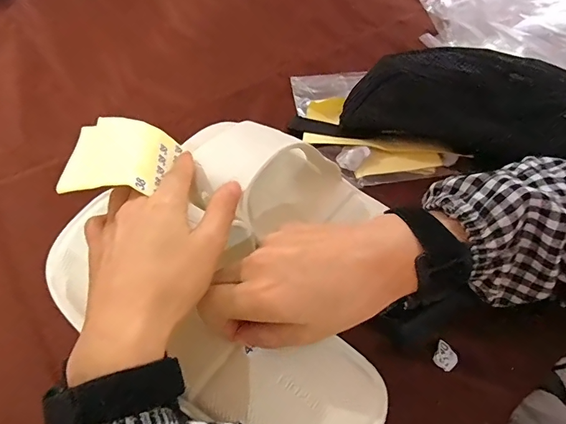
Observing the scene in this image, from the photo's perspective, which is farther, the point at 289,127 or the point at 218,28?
the point at 218,28

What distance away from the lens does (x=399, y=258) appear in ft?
0.77

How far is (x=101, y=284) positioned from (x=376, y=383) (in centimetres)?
17.9

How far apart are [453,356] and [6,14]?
2.195 feet

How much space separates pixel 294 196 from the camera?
0.36 metres

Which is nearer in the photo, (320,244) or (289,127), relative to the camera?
(320,244)

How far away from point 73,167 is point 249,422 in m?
0.20

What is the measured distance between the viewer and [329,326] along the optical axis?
237 millimetres

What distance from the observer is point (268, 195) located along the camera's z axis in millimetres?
358

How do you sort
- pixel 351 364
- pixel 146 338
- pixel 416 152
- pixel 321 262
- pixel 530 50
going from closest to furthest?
pixel 146 338, pixel 321 262, pixel 351 364, pixel 416 152, pixel 530 50

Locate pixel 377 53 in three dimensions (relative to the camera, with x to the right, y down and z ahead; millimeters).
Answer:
(124, -207, 524)

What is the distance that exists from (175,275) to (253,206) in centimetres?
13.3

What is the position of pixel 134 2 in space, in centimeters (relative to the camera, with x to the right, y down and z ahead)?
(-20.5, -29.2, 59.0)

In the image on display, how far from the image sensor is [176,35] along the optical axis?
1.768 feet

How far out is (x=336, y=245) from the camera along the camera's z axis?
0.800ft

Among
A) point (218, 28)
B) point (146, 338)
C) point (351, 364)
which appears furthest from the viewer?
point (218, 28)

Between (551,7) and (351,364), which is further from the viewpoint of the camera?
(551,7)

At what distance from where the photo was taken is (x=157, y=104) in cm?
46.8

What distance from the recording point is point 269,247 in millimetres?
255

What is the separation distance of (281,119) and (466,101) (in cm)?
19.2

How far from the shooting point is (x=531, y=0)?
503mm

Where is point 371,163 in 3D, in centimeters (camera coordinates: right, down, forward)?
(8.8, -4.8, 39.8)

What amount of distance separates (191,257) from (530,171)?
8.88 inches
